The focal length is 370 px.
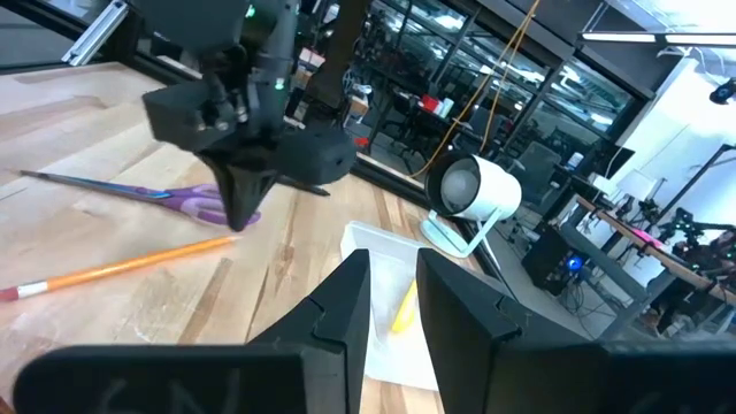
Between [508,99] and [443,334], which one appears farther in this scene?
[508,99]

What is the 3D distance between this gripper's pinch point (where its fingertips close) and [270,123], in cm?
22.0

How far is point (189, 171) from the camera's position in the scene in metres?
0.465

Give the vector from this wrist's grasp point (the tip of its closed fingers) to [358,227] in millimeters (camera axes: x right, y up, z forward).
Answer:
(-22, -8, 364)

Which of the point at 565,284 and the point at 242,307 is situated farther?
the point at 565,284

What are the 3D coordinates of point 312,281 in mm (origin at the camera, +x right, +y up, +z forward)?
(-58, -79, 392)

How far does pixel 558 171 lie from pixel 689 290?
70.86 inches

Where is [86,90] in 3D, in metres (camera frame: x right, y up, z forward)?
(-0.396, 0.164, 0.521)

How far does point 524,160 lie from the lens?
171.58 inches

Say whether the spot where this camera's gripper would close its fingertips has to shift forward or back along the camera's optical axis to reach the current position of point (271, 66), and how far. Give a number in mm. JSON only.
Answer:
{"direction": "forward", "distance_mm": 166}

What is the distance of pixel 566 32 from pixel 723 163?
208.9 cm

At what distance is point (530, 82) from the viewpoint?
4.319 meters

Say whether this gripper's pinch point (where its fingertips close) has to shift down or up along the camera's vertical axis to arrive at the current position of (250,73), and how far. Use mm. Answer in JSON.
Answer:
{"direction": "up", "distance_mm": 114}

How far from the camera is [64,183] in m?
0.336

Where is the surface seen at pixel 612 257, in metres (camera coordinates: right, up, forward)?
(2.130, -0.441, 3.217)

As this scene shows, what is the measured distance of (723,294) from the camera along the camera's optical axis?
2691mm

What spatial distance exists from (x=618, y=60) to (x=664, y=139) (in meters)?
1.296

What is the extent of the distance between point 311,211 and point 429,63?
4.133m

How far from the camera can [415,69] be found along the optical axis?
4.262m

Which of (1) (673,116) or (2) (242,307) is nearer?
(2) (242,307)

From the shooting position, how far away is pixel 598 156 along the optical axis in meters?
3.499

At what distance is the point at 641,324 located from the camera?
2.906 m

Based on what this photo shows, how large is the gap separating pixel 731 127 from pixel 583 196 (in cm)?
143.4

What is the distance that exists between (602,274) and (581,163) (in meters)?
1.047

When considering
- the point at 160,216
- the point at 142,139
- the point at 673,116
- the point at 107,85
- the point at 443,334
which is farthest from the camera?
the point at 673,116

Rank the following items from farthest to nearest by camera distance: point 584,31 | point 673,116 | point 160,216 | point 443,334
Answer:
point 584,31 > point 673,116 > point 160,216 > point 443,334

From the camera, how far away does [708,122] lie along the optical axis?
135.94 inches
